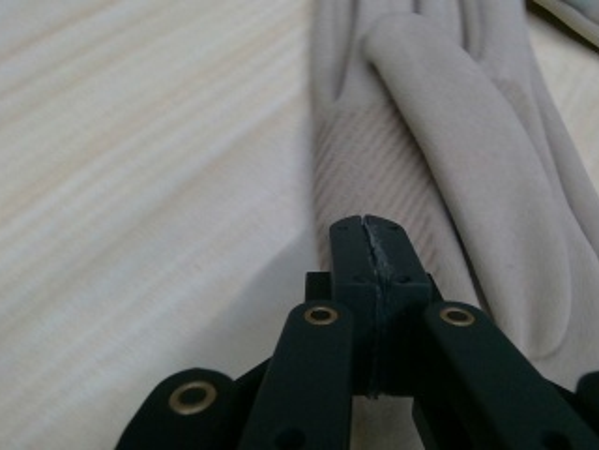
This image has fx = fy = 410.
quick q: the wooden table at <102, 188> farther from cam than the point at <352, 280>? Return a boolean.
true
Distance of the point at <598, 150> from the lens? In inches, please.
5.3 inches
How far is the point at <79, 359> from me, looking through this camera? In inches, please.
4.2 inches
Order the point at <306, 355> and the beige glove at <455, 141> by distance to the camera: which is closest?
the point at <306, 355>
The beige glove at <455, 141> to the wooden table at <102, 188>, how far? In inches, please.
4.1 inches
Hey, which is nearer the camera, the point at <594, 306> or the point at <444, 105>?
the point at <594, 306>
